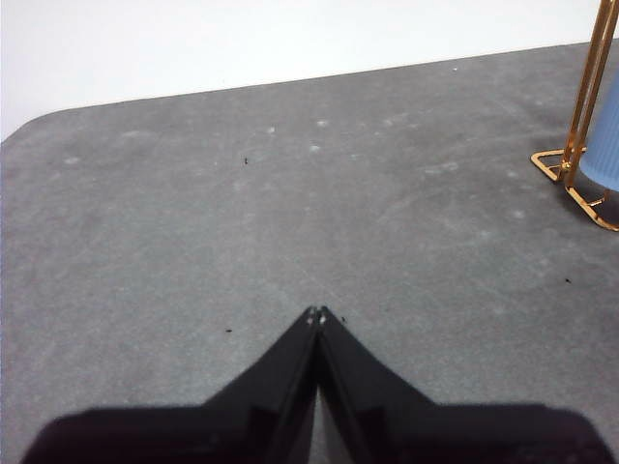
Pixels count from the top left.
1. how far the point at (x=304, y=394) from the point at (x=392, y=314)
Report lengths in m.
About 0.179 meters.
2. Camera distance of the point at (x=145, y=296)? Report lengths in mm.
About 312 millimeters.
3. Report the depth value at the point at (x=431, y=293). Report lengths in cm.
About 28.4 centimeters.
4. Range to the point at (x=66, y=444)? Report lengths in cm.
About 5.1 centimeters.
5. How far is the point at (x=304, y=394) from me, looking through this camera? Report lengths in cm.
About 10.2 centimeters.
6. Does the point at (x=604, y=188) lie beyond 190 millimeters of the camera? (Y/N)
Y.
